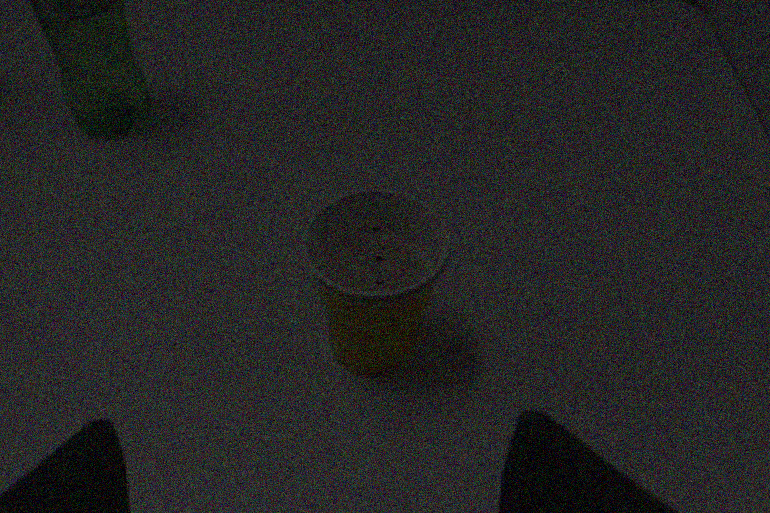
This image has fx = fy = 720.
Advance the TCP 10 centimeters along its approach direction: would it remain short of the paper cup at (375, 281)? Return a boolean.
true
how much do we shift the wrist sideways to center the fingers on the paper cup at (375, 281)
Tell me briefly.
3.5 centimeters to the right, approximately.
